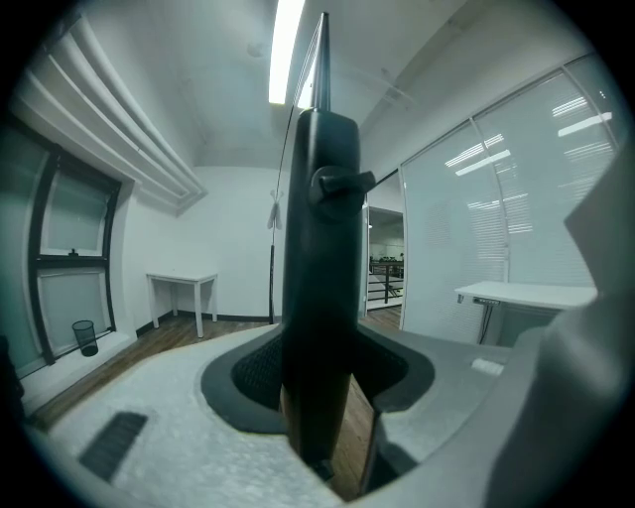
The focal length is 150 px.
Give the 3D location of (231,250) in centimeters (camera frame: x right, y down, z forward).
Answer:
(-134.1, -1.7, 214.1)

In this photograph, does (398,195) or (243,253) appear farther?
(398,195)

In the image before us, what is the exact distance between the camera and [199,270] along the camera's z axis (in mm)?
1995

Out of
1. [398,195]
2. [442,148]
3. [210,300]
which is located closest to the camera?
[442,148]

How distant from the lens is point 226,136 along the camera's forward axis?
2.164m

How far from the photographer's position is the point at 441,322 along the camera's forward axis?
1214 mm

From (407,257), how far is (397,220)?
6.054ft

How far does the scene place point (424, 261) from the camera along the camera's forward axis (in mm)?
1509

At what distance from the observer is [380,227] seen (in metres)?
3.047

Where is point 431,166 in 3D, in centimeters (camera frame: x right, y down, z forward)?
(132.1, -100.1, 136.2)

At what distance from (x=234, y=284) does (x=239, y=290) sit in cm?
12.1

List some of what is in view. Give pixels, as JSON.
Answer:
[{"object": "black bar", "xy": [319, 299]}]

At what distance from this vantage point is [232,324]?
1.983 metres

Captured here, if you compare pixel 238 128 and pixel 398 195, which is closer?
pixel 238 128

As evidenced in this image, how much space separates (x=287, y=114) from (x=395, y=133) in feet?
5.984

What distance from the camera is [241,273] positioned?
217.0cm

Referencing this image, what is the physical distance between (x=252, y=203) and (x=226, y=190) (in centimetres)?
50.8

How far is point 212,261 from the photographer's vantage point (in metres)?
2.058
